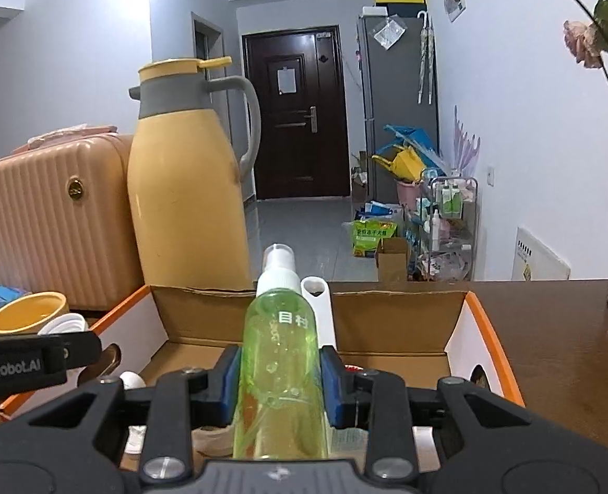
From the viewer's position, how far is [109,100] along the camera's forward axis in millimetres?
2479

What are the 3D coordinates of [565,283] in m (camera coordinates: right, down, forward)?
(0.390, 0.049, 0.481)

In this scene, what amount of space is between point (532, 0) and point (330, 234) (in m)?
2.66

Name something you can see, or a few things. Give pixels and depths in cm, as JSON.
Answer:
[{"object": "green spray bottle", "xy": [279, 356], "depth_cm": 12.6}]

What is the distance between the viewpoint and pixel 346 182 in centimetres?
456.1

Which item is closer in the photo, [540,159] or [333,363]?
[333,363]

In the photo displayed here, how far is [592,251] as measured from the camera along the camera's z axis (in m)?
0.81

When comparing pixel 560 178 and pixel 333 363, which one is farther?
pixel 560 178

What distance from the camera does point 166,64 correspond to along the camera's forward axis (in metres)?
0.38

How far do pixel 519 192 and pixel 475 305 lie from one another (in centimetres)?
124.0

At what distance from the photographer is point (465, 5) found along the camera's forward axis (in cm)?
160.3

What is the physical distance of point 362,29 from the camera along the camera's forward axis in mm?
2572

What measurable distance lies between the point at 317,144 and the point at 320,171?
32.7cm

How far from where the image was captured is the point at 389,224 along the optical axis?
2626mm

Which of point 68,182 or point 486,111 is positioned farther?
point 486,111

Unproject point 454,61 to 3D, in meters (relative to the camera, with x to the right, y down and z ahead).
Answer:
(0.921, -1.126, 2.040)

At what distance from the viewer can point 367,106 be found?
2768 millimetres

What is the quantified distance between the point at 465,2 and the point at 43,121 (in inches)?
124.87
